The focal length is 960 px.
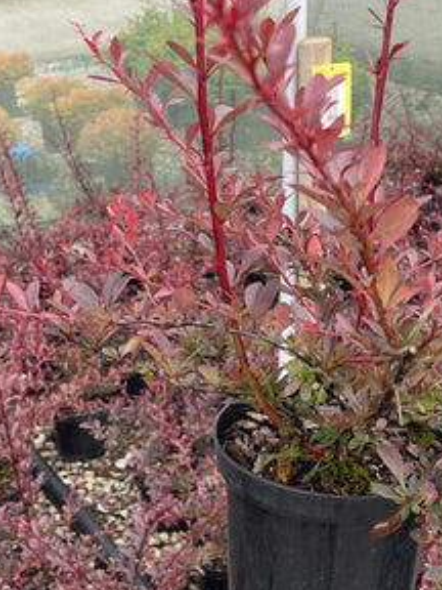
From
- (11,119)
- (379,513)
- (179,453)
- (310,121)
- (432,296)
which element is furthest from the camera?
(11,119)

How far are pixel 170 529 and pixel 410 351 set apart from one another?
69.1 inches

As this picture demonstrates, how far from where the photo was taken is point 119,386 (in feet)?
8.98

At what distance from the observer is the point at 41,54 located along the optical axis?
3664 mm

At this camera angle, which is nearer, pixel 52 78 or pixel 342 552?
pixel 342 552

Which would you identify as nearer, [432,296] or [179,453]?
[432,296]

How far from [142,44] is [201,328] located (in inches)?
115

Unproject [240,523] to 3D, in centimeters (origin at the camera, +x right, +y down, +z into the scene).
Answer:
(2, 25, 115)

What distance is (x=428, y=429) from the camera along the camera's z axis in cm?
97

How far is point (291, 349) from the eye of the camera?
937mm

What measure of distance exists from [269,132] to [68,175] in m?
0.91

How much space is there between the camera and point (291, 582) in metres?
1.12

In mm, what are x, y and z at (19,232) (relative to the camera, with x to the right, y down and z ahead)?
(-648, -209, 3201)

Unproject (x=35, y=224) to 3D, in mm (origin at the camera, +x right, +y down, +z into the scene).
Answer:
(-649, -256, 3474)

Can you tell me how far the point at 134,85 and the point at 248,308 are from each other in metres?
0.25

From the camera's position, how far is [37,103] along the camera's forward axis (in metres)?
3.71

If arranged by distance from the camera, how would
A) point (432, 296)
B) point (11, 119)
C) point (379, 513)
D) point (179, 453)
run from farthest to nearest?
point (11, 119) → point (179, 453) → point (379, 513) → point (432, 296)

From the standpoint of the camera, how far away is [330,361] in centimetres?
91

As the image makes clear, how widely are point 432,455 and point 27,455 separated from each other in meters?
1.41

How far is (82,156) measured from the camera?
3870 millimetres

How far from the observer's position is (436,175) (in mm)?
3973

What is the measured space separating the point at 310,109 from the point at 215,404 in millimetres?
1963

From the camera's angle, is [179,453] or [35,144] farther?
[35,144]
